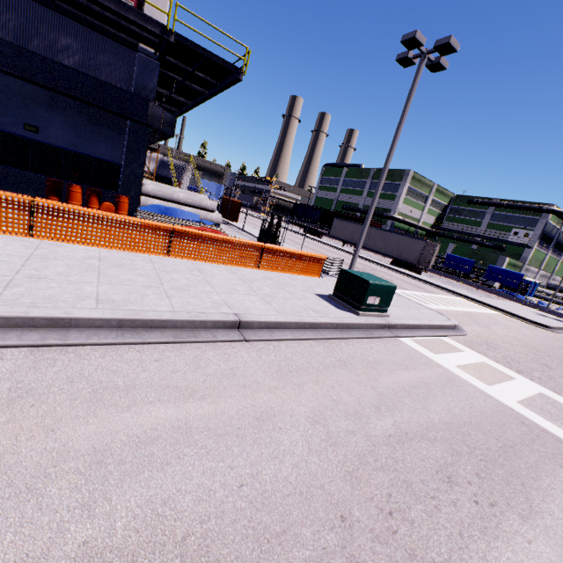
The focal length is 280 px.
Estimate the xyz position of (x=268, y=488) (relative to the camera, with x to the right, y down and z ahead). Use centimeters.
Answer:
(-13, 207, 281)

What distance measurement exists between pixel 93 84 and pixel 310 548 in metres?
16.1

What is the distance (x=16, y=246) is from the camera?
6332 millimetres

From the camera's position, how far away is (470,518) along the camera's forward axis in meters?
3.12

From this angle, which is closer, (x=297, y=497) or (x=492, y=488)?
(x=297, y=497)

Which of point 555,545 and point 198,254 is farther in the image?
point 198,254

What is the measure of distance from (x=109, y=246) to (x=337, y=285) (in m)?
7.02

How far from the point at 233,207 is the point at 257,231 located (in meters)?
3.11

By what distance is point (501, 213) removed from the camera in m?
50.8

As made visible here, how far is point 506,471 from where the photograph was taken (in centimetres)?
404

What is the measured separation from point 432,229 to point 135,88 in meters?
56.2

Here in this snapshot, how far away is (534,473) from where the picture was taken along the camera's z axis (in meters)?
4.15

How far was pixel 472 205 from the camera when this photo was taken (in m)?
54.8

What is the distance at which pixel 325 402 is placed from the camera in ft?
14.5

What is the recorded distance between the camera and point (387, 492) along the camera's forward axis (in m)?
3.15

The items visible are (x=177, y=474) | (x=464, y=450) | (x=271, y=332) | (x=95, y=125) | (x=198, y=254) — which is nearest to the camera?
(x=177, y=474)

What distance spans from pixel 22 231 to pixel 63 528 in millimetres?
7610

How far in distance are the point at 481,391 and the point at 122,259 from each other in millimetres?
9372

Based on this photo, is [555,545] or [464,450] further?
[464,450]

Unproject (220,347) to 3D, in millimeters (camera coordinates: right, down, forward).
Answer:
(-1109, 1205, 5105)

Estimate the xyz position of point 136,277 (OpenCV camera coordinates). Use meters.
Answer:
(-3.37, -0.09, 6.55)

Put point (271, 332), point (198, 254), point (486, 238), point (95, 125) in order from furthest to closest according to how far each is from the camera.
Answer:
point (486, 238)
point (95, 125)
point (198, 254)
point (271, 332)

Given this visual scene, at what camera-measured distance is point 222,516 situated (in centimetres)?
245
